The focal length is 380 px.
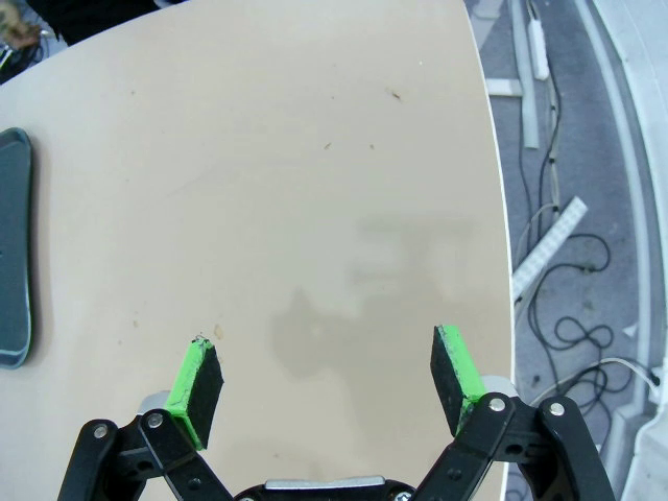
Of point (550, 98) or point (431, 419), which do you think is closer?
point (431, 419)

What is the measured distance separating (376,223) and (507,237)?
0.102 metres

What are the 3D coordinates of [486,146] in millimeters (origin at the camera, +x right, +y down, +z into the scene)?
(118, -87, 269)

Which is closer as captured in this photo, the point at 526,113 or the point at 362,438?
the point at 362,438

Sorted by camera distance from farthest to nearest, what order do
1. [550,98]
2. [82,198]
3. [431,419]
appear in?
[550,98], [82,198], [431,419]

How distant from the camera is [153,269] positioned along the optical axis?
28.9cm

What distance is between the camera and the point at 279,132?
0.926ft

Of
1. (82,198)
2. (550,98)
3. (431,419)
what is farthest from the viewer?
(550,98)

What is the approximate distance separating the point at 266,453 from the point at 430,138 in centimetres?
28.3

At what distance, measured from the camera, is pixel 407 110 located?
275mm

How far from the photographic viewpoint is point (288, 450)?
0.277 meters

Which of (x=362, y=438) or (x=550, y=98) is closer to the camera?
(x=362, y=438)

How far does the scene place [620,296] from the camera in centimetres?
95.8

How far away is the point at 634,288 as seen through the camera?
0.953 m

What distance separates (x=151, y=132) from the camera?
0.957ft

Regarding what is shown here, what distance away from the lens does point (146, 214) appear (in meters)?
0.290

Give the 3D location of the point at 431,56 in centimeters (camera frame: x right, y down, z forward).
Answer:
(8.0, -16.6, 27.4)

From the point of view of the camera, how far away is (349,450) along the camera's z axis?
274 millimetres

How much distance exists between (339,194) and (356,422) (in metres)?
0.175

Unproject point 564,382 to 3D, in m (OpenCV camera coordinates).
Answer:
(0.710, 0.385, 0.974)

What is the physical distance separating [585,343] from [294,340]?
1.080 m

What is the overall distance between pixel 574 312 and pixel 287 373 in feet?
3.397

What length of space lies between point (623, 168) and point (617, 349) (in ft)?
1.940
